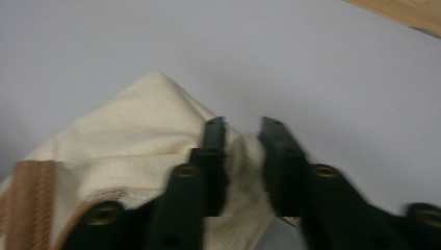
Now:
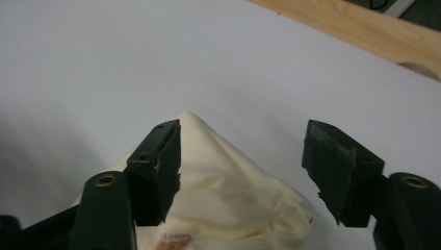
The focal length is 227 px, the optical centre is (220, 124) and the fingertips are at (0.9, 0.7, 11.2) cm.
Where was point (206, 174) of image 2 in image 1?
[175, 138]
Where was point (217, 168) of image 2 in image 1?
[189, 132]
